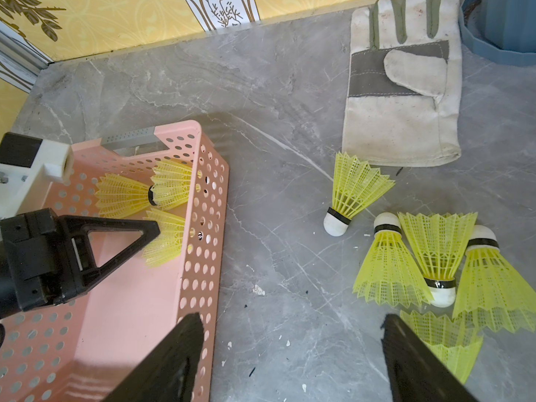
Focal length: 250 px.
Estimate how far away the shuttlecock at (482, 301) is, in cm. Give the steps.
Physical span ≈ 5.5 cm
Endpoints: (462, 317), (519, 274)
Span in the image = sqrt((519 - 462)^2 + (317 - 274)^2) = 71 px
Distance = focal length * physical span / span in the image = 250 * 5.5 / 71 = 19.4 cm
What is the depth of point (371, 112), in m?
0.319
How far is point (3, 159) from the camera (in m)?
0.207
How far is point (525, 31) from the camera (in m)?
0.266
